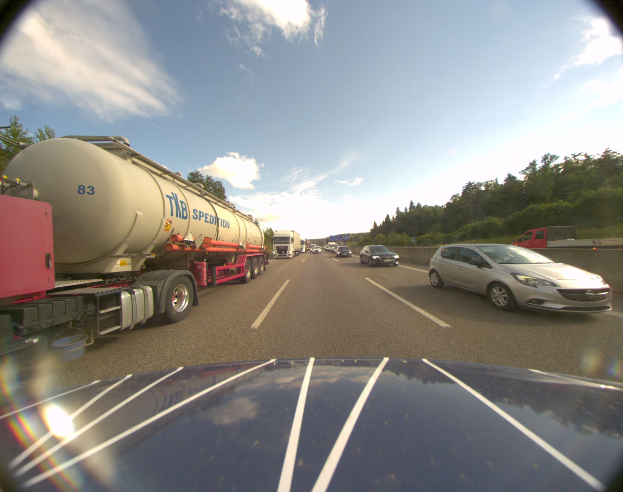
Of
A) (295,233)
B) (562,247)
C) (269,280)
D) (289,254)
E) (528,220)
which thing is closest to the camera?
(269,280)

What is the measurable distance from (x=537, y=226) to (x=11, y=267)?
5281 cm

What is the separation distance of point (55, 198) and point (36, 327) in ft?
6.34

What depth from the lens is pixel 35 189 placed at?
322cm

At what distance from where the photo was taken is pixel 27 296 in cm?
248

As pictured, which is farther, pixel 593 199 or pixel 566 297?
pixel 593 199

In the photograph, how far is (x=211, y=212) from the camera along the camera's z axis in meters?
6.99

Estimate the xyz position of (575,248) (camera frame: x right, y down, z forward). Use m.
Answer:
(17.21, 0.02, 14.34)

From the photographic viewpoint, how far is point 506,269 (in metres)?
4.99

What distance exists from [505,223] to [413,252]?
36857mm

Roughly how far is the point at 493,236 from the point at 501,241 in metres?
9.44

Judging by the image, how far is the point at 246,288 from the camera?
901 cm

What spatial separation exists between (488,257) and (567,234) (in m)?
16.5

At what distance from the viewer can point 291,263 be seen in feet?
69.2

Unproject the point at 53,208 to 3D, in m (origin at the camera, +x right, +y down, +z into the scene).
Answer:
(-3.83, -0.59, 3.23)

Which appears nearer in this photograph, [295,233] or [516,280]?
[516,280]

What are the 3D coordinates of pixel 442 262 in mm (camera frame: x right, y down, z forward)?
(4122, 458, 6935)

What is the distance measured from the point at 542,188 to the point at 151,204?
9856cm

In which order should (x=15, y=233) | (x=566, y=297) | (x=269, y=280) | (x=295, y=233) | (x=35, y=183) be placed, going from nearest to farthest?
(x=15, y=233) < (x=35, y=183) < (x=566, y=297) < (x=269, y=280) < (x=295, y=233)

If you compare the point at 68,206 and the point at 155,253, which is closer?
the point at 68,206

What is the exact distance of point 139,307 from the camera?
3692 mm

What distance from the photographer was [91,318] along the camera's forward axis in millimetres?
3004

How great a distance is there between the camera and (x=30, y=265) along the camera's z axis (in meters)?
2.51
